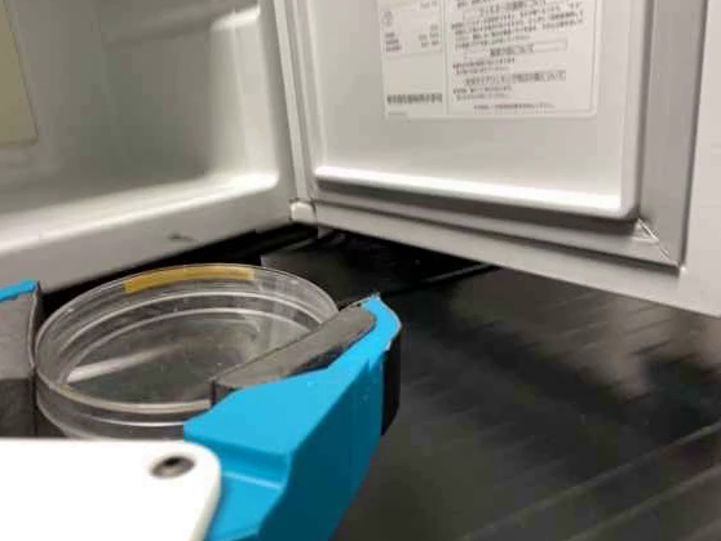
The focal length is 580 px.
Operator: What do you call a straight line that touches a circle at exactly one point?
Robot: It is called a tangent.
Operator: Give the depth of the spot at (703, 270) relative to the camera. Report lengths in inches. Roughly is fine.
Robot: 9
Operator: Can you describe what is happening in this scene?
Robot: A gripper with blue and dark grey fingers is holding a clear, round, shallow dish. Behind it is a pale appliance with its door standing open, and a printed label is on the inside of the door. The surface beneath is dark.
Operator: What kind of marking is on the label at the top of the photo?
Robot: Printed Japanese text
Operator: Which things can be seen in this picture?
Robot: Clear dish, gripper, open appliance door, printed label, dark surface
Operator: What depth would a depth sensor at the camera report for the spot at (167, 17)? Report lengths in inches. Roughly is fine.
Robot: 21
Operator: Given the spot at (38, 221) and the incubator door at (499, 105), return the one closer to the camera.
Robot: incubator door at (499, 105)
